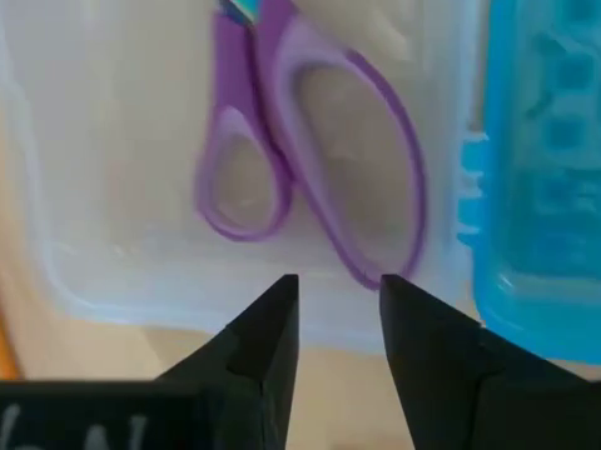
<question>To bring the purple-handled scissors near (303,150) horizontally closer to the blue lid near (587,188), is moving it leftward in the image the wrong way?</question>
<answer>yes</answer>
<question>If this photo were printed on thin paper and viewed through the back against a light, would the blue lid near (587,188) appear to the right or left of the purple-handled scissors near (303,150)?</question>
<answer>left</answer>
